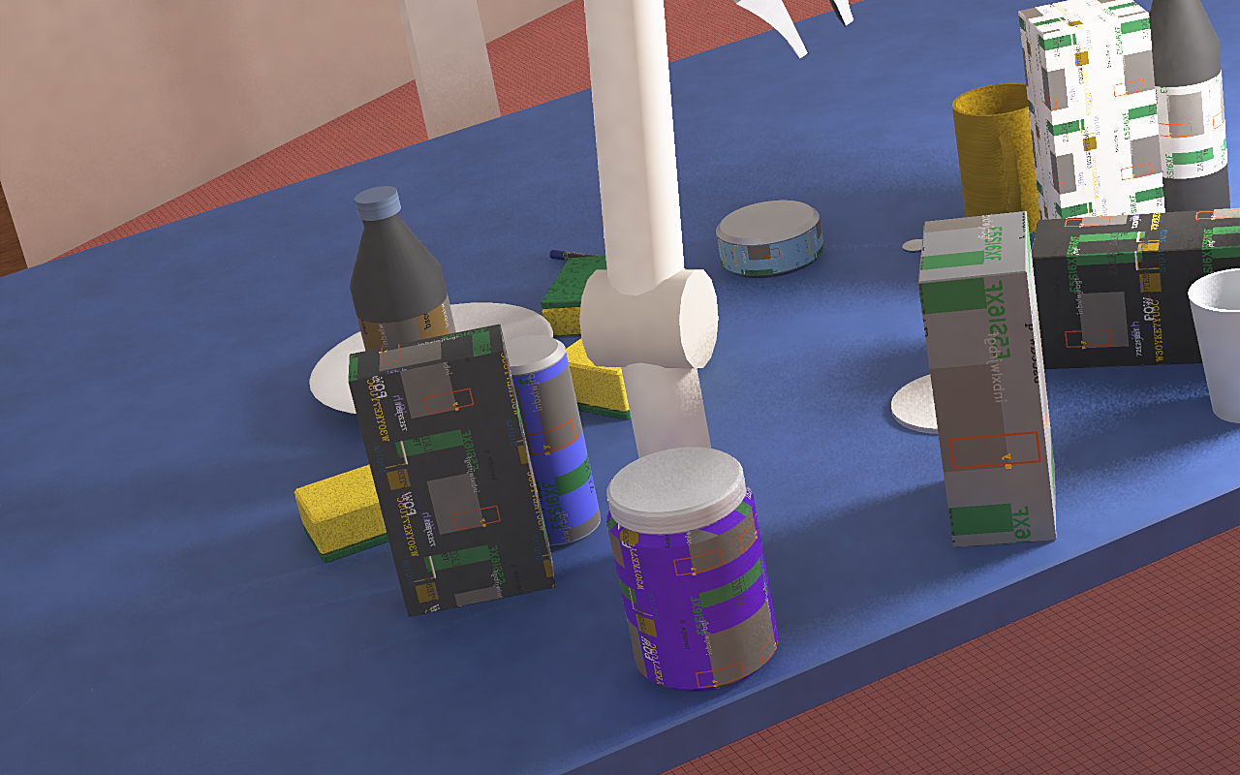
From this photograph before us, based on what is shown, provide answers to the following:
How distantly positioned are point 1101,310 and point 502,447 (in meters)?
0.445

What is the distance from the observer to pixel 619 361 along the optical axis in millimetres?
1376

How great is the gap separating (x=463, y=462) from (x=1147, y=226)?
0.517 m

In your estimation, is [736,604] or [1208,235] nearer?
[736,604]

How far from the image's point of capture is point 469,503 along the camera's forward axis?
4.689 feet

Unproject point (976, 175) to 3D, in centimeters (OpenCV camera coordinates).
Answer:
(28.3, -16.8, 181.6)

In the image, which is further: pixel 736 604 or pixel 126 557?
pixel 126 557

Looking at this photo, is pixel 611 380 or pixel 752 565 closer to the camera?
pixel 752 565

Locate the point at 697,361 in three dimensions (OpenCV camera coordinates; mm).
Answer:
(46, -15, 1367)

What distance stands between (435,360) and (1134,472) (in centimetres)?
45.2

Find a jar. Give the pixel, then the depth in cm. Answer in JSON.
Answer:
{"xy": [691, 569], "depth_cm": 128.2}

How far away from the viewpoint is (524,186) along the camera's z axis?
2.131 metres

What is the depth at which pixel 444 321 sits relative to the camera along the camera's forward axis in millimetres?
1599

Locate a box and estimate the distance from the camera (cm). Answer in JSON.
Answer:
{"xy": [451, 469], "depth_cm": 141.8}

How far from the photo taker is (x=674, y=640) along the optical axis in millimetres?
1305

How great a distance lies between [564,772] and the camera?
4.199 ft

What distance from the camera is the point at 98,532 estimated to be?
1.647 m

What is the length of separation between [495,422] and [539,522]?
75 millimetres

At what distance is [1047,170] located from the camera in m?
1.717
